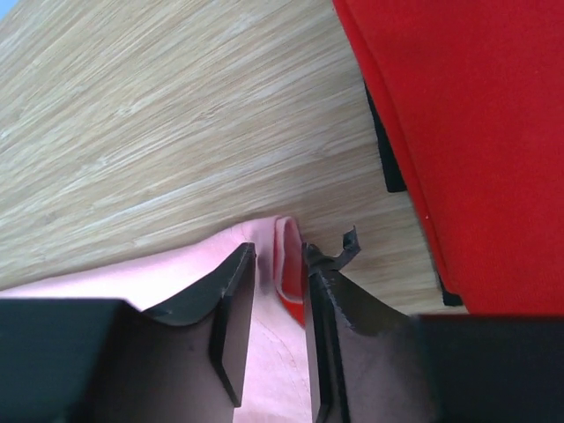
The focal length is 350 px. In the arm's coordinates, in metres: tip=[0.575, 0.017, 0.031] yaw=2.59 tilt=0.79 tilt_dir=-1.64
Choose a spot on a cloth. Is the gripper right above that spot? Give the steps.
Cloth: pixel (277, 374)
Going straight down, the gripper lands at: (279, 251)
Gap right in the picture ≈ -0.006 m
Gap up in the picture ≈ -0.068 m
Picture right, in the arm's axes = (cos(yaw), sin(yaw)) = (cos(2.59), sin(2.59)) = (-0.852, 0.524)
Picture up, in the arm's axes = (-sin(yaw), cos(yaw)) = (-0.524, -0.852)
Move = gap right × picture right + gap up × picture up = -0.006 × (-0.852, 0.524) + (-0.068) × (-0.524, -0.852) = (0.041, 0.055) m
Goal = tip + move = (0.575, 0.017) + (0.041, 0.055) = (0.616, 0.072) m
Distance to move = √(0.041² + 0.055²) = 0.069 m
Lined up (within 0.02 m)? 0.069 ≥ 0.02, so no
